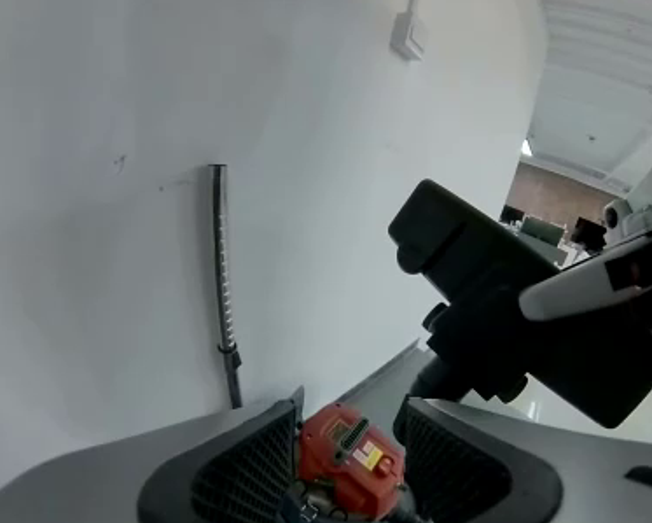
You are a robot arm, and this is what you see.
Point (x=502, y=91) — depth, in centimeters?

106.4 cm

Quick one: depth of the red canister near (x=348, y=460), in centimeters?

53.6 cm

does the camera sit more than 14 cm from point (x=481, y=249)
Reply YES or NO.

YES

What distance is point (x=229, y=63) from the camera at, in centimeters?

33.8 cm

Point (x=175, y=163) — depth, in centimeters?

35.6 cm

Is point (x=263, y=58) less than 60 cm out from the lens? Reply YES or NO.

YES

